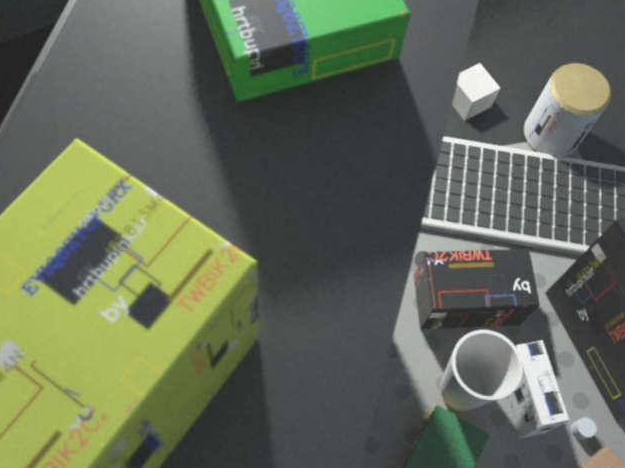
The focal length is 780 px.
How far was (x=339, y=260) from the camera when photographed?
0.298 metres

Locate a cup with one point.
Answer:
(481, 370)

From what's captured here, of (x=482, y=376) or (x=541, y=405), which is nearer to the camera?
(x=541, y=405)

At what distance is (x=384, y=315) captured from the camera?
0.290 metres

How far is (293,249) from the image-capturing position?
29.8 cm

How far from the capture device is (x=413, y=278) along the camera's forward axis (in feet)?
3.076

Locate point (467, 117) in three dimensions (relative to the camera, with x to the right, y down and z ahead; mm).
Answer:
(205, -155, 1031)

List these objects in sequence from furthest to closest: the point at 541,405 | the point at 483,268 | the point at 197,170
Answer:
the point at 483,268 > the point at 541,405 > the point at 197,170

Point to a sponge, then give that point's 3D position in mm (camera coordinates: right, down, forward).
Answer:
(441, 463), at (135, 241, 819)

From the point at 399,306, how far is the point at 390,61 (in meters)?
0.112

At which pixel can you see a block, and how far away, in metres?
[474,92], 1.000 metres

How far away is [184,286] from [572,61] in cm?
99.2

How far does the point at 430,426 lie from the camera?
0.834 m

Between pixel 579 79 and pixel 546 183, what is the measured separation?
134mm

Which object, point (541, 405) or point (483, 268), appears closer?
point (541, 405)

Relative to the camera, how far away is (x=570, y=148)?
99.5 centimetres

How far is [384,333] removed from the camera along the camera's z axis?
28.7cm

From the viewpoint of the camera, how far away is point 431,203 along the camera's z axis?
3.163 ft

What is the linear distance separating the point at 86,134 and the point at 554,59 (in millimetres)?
904

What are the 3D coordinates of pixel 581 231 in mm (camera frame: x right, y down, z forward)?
(329, -3, 957)
